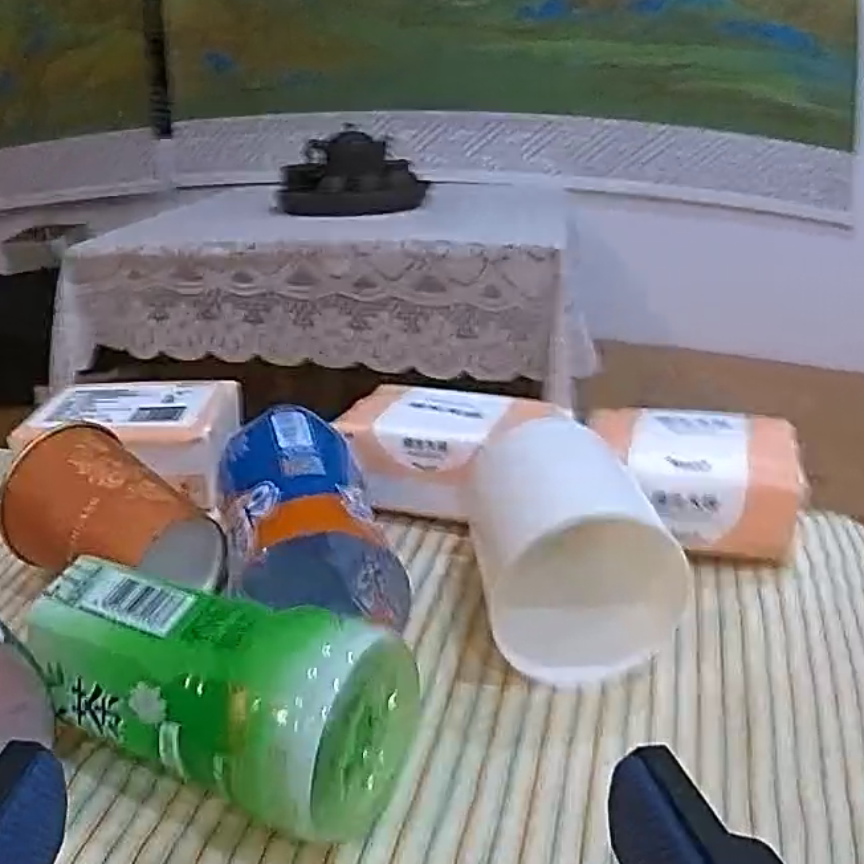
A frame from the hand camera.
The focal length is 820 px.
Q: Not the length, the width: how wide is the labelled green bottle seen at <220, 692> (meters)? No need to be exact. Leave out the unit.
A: 0.05
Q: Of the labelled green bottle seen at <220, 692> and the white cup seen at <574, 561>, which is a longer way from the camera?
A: white cup
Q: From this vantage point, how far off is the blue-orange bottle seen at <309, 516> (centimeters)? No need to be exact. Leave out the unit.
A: 29
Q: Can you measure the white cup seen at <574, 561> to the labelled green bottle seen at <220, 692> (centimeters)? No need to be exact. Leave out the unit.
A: 13
